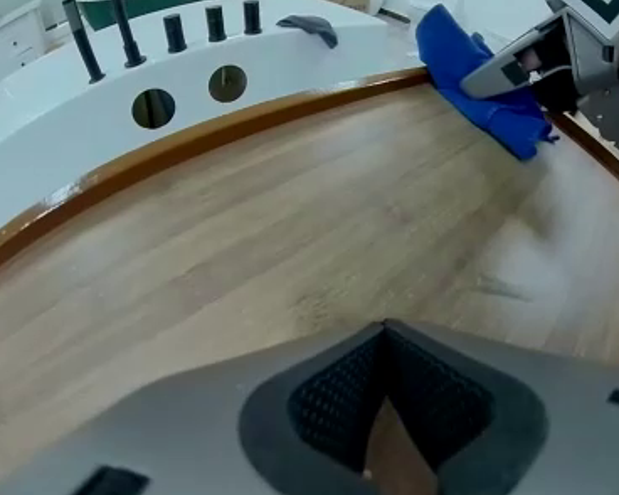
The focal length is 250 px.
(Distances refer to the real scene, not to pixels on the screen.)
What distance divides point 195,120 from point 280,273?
70.2 centimetres

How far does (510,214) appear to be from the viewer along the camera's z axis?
0.447ft

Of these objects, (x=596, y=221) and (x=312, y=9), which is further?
(x=312, y=9)

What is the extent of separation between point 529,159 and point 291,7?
1025mm

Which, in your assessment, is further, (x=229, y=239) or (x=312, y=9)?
(x=312, y=9)

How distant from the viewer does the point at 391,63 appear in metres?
1.709

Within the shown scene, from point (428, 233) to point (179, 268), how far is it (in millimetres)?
131

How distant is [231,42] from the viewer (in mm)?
528

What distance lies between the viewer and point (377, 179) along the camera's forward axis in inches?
5.87

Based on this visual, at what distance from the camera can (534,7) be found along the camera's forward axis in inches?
45.87

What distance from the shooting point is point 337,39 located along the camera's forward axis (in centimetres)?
62.0

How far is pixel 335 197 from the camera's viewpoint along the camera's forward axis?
143mm

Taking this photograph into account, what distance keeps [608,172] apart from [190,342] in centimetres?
39.8

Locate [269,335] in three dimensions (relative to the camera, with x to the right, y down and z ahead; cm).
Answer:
(-1.8, 3.8, 11.4)

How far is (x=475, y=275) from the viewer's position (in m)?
0.121

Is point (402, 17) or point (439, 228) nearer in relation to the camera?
point (439, 228)

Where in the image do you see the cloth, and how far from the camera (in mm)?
(508, 123), 151 mm

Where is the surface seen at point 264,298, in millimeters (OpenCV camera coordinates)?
(-20, 23, 121)
